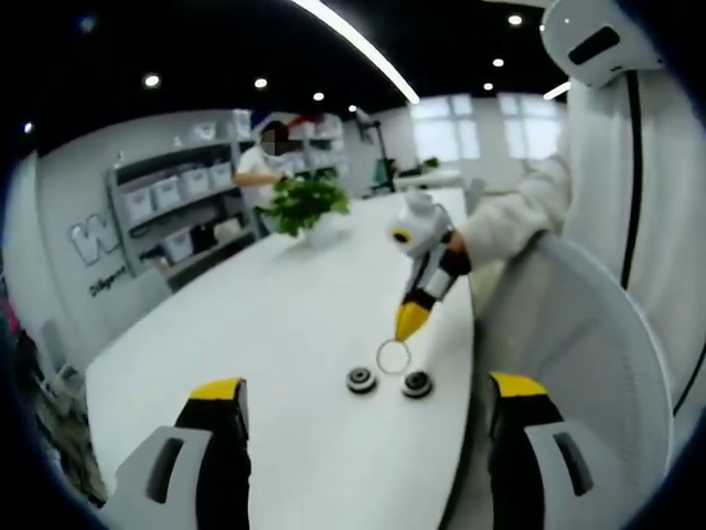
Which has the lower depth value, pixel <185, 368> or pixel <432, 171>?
Pixel <185, 368>.
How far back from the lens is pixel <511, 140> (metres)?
3.74 m.
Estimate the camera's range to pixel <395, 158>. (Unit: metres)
4.96 m.
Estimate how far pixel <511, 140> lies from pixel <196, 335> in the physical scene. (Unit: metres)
5.75 m.
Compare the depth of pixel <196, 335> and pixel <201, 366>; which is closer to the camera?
Pixel <201, 366>.
